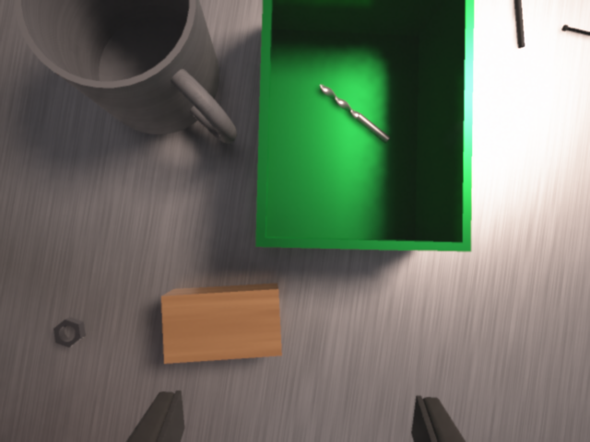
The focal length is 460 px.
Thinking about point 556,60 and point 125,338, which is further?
point 556,60

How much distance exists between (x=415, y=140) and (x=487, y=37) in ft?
0.302

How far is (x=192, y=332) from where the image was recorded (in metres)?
0.273

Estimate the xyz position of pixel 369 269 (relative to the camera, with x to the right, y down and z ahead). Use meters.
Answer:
(0.051, 0.033, 0.315)

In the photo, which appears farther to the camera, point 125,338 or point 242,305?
point 125,338

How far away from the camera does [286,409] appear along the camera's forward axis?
0.309 meters

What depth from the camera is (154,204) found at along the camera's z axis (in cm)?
30.8

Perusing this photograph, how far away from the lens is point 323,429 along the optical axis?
0.310 meters

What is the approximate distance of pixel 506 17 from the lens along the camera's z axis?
325 mm

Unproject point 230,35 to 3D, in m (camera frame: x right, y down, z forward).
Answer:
(-0.044, -0.128, 0.314)

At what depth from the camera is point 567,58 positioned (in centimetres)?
32.7

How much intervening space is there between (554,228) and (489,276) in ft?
0.192

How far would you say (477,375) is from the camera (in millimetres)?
317

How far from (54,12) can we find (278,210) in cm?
16.9

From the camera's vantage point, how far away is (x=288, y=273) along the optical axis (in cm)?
31.2

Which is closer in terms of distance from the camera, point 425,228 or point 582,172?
point 425,228

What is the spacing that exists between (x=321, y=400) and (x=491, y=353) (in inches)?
4.85
